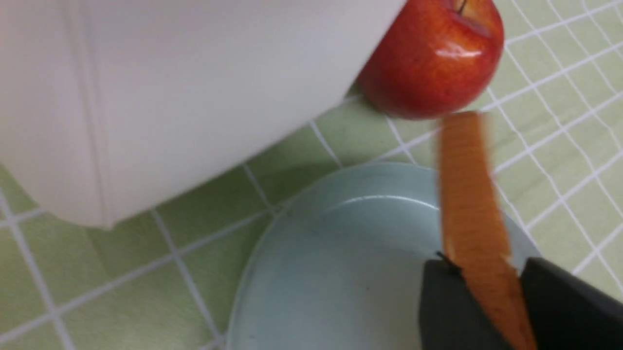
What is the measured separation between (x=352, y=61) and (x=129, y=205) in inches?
3.86

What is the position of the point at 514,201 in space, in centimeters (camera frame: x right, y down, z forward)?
(13.1, 1.4, 28.9)

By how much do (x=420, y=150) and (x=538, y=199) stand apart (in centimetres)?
9.4

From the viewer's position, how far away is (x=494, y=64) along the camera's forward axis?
0.764ft

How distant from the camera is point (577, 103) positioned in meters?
0.368

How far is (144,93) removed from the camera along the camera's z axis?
0.323 ft

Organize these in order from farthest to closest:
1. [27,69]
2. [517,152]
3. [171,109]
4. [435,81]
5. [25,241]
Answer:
[517,152] > [435,81] > [25,241] > [171,109] > [27,69]

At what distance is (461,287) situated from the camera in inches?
3.86

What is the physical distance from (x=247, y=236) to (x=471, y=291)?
12.1 centimetres

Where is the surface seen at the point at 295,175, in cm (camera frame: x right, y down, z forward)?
(-1.0, -0.2, 22.7)

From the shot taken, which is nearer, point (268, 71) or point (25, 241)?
point (268, 71)

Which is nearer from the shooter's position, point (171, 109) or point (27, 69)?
point (27, 69)

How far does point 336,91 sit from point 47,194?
0.377 ft

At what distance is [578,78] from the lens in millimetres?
385

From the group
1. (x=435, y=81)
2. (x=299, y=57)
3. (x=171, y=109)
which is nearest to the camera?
(x=171, y=109)

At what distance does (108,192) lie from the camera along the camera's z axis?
0.434 feet

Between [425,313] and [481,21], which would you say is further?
[481,21]

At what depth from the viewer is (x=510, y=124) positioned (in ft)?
1.053

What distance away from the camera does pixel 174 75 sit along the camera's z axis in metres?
0.100

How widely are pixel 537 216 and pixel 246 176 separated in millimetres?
198

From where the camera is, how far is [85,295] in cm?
16.9

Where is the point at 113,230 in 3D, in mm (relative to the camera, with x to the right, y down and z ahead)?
(-82, 20, 182)

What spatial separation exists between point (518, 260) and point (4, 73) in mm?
249
